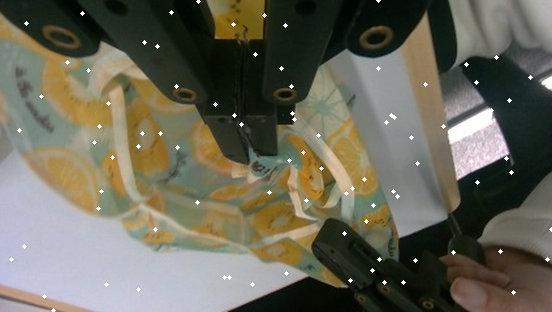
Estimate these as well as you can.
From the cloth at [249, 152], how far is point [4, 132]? 22.6 cm or so.
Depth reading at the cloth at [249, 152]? Estimated at 10.3 cm.
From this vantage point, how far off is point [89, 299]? Estimated at 38.2 cm.
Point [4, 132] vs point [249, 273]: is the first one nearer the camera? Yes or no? Yes
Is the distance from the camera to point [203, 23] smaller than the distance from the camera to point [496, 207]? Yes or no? Yes
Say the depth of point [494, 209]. 37.6 cm, roughly.
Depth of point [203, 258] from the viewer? 36.5 cm from the camera.
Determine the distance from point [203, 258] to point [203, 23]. Close to 34.7 cm.
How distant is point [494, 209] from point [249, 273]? Roughly 34.6 cm.
